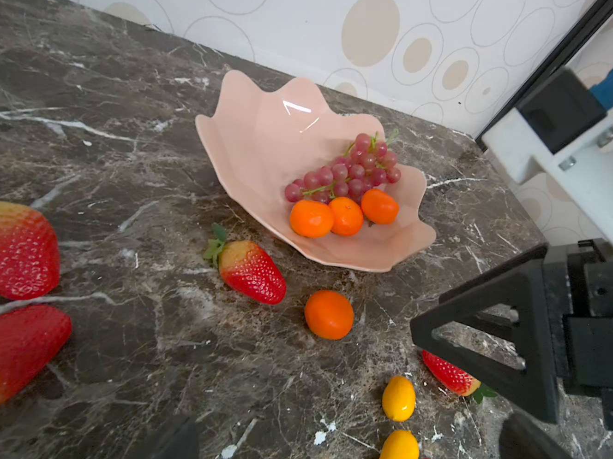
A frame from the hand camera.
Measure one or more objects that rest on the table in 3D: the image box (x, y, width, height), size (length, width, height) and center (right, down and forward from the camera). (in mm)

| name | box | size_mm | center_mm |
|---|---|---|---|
| red strawberry | [204, 224, 83, 81] | [87, 36, 33] | [-56, 29, 263] |
| small yellow fruit | [382, 376, 34, 46] | [30, 24, 23] | [73, 135, 244] |

